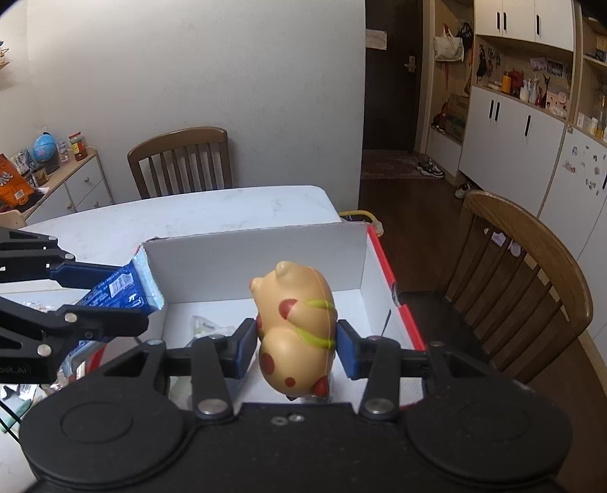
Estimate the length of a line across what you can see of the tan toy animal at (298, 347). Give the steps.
Actual size ~ 7.0 cm
Endpoints: (288, 260), (305, 396)
Size in the image = sqrt((305 - 288)**2 + (396 - 260)**2) = 137 px
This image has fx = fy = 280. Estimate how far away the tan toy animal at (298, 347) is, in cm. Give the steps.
Distance = focal length * actual size / size in the image = 280 * 7.0 / 137 = 14.3 cm
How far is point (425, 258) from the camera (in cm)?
159.3
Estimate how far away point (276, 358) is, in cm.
12.7
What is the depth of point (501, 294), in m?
0.59
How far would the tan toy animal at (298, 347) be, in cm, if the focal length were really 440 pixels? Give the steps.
Distance = focal length * actual size / size in the image = 440 * 7.0 / 137 = 22.5 cm
